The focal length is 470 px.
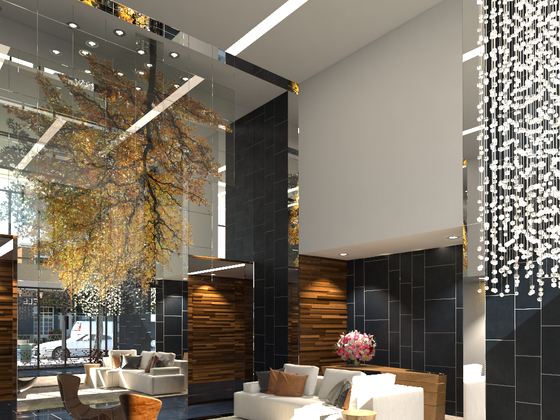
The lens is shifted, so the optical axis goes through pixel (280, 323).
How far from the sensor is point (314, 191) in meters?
8.36

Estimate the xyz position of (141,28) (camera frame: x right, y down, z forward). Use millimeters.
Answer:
(-2067, -4417, 7057)

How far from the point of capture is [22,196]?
20.1ft

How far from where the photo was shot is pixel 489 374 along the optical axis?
19.5ft

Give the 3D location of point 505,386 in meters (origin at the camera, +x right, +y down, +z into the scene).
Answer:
(2.77, 0.78, 5.80)

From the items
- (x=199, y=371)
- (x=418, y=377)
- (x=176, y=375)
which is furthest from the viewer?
(x=199, y=371)

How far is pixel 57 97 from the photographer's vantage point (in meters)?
6.41

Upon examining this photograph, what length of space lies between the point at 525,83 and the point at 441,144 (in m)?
1.80

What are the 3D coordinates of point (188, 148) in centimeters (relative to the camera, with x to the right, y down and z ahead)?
(-149, -286, 771)

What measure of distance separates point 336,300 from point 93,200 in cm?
474

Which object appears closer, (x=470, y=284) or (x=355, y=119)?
(x=470, y=284)

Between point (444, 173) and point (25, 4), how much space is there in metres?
6.24

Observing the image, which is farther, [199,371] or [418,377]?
[199,371]

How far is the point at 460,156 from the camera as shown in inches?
246

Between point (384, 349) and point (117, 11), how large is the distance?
6.81 meters

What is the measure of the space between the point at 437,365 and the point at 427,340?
17.3 inches

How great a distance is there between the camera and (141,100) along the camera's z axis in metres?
7.19

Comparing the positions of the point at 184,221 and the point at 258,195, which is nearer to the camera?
the point at 184,221

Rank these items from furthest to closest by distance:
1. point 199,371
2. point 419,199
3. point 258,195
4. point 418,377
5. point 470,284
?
point 199,371 > point 258,195 > point 418,377 > point 419,199 > point 470,284

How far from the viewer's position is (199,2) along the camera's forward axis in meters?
6.50

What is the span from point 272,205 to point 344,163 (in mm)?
1934

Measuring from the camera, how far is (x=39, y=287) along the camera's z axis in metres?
7.10

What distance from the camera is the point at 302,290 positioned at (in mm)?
8726
